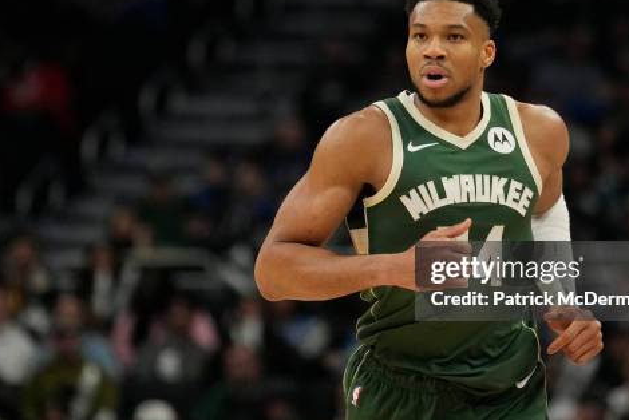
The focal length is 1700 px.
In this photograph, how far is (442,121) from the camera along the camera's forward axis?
6244 millimetres

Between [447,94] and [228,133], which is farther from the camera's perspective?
[228,133]

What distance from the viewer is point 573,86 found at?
52.2 ft

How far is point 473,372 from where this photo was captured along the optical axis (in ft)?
20.1

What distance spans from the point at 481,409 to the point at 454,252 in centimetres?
90

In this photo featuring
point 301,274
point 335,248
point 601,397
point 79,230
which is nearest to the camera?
point 301,274

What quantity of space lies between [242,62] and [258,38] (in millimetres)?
489

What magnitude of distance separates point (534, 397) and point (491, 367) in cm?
28

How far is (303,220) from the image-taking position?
19.6 feet

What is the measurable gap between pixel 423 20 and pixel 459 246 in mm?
993

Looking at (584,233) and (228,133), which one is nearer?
(584,233)

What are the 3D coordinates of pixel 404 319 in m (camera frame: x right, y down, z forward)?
(0.33, 0.40, 6.19)

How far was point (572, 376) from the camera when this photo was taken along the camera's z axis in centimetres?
1200

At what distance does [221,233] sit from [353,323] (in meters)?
2.02

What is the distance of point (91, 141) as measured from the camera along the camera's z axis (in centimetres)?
1825

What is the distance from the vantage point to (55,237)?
56.4 ft

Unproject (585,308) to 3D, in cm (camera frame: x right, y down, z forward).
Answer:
(99, 36, 621)

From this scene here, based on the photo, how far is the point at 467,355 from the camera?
242 inches

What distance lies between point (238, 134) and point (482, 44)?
1217 cm

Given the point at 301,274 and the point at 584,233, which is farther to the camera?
the point at 584,233

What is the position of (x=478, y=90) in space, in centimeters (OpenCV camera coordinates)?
(61, -44, 625)

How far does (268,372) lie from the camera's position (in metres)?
12.7

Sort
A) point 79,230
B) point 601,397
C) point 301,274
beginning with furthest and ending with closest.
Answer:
point 79,230 → point 601,397 → point 301,274
